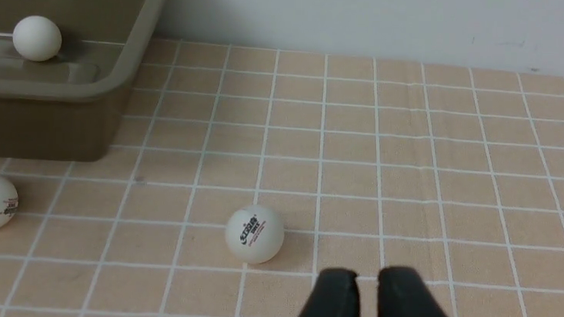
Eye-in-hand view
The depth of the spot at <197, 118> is 0.607 m.
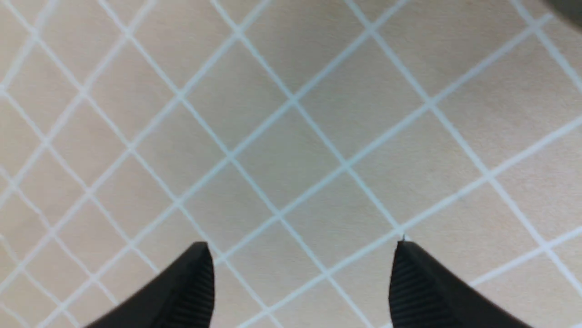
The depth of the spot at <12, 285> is 0.310 m.
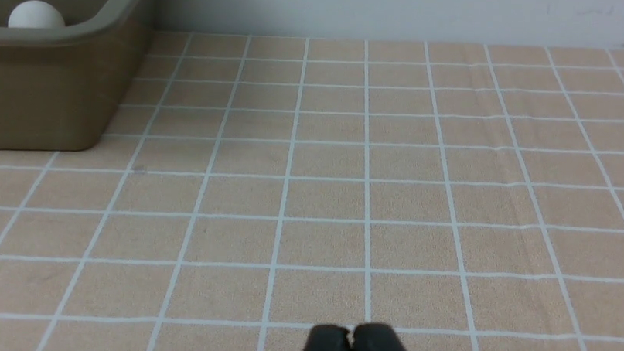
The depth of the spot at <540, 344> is 0.313 m.
